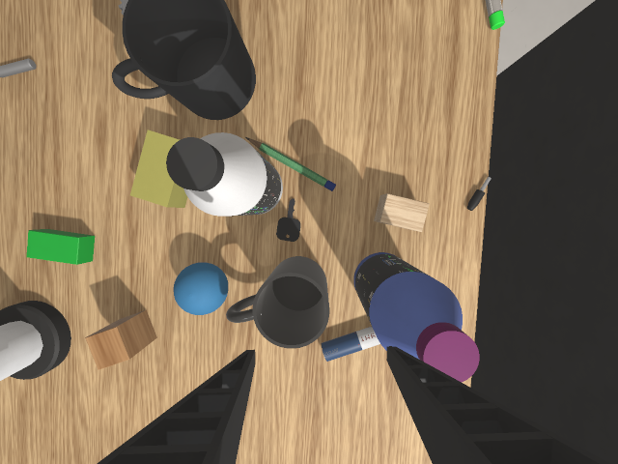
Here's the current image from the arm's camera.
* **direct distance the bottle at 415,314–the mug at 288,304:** 19 centimeters.
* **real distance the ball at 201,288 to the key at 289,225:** 12 centimeters.
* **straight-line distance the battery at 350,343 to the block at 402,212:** 16 centimeters.
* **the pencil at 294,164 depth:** 34 centimeters.
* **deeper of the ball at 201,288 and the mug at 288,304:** The mug.
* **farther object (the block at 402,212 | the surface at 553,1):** The surface at 553,1.
